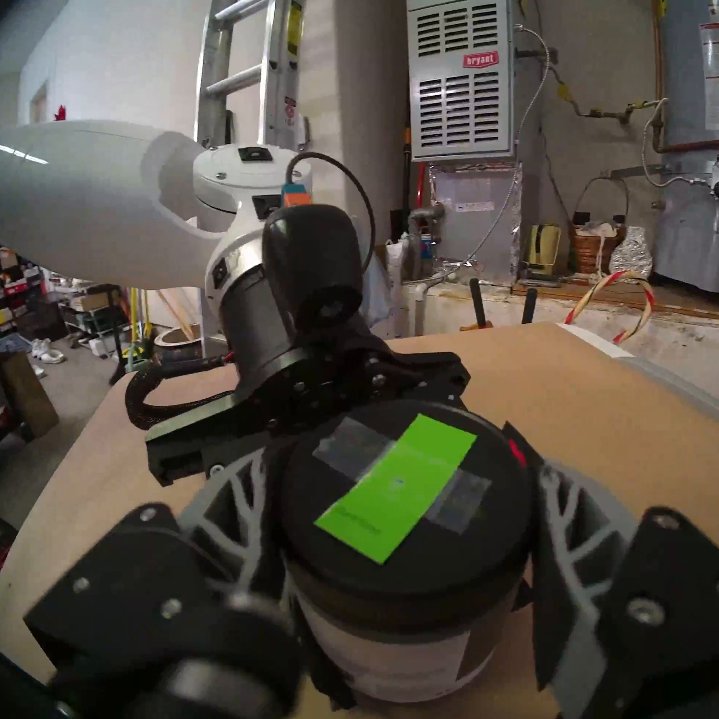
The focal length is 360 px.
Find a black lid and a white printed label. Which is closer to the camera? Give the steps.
Black lid: pixel (445, 577), depth ≈ 6.8 cm
White printed label: pixel (461, 206), depth ≈ 137.0 cm
Comparison: 6.8 < 137.0
Answer: black lid
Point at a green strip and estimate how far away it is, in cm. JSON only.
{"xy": [389, 500], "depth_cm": 8.6}
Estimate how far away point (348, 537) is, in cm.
7.7
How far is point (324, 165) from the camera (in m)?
1.35
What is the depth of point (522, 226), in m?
1.32
